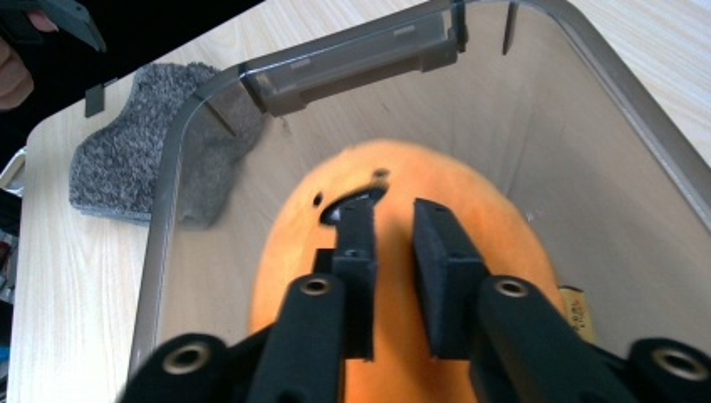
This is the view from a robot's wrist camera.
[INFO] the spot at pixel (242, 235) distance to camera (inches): 10.8
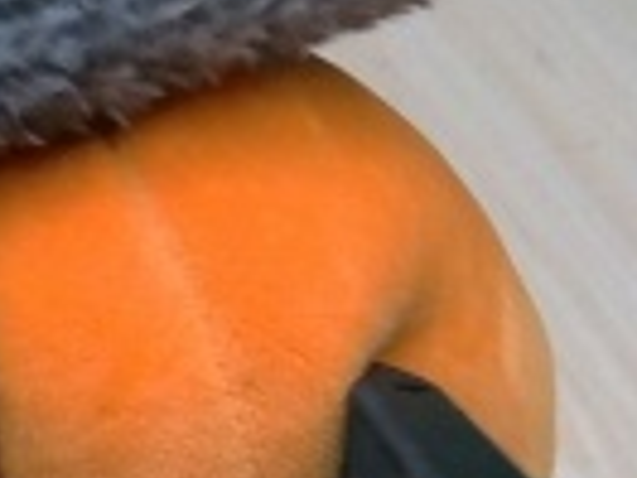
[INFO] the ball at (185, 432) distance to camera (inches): 3.3
